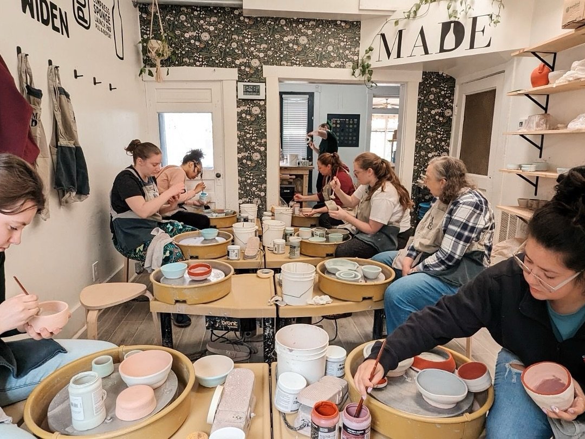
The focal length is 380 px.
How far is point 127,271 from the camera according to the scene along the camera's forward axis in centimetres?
316

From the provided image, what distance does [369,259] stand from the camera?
8.17 ft

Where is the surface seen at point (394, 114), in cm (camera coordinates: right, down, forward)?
(223, -230, 826)

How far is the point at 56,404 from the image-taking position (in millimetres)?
1079

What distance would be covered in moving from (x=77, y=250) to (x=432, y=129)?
4083mm

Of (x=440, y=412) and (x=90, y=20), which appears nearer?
(x=440, y=412)

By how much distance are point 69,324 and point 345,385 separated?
2.25m

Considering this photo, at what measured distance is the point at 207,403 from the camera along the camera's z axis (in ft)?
3.72

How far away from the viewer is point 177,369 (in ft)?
4.04

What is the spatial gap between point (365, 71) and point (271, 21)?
1.22 meters

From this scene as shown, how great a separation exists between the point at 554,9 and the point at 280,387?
3778 millimetres

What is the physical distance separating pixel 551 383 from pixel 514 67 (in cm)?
349

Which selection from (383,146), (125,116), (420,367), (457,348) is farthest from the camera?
(383,146)

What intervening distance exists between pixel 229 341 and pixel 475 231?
1.74m

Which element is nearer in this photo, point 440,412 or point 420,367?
point 440,412

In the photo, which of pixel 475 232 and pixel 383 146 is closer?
pixel 475 232

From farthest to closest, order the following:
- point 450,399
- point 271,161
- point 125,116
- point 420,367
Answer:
point 271,161
point 125,116
point 420,367
point 450,399

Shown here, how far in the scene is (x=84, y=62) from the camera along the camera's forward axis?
292 centimetres

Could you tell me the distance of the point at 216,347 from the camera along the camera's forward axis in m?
2.54

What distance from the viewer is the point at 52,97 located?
7.90ft

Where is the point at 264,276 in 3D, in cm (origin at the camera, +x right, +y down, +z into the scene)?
(-15, 30, 201)

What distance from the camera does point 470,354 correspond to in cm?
246

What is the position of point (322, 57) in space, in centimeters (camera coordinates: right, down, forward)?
(34, -188, 441)
